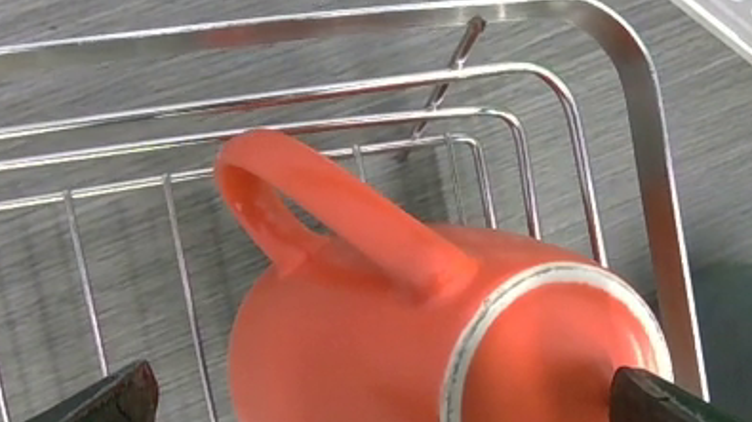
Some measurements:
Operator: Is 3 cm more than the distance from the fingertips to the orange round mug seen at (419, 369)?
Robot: Yep
